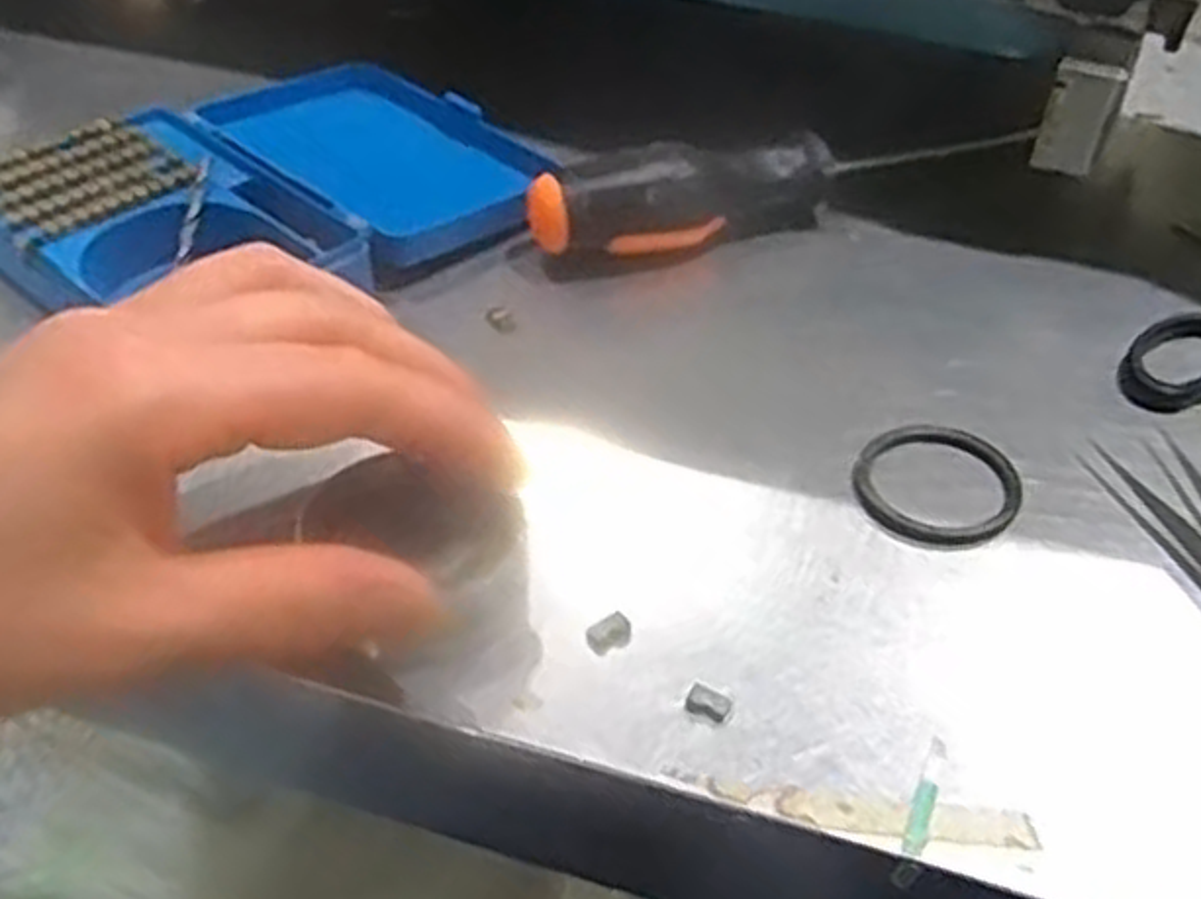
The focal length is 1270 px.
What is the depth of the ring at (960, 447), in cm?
32.1
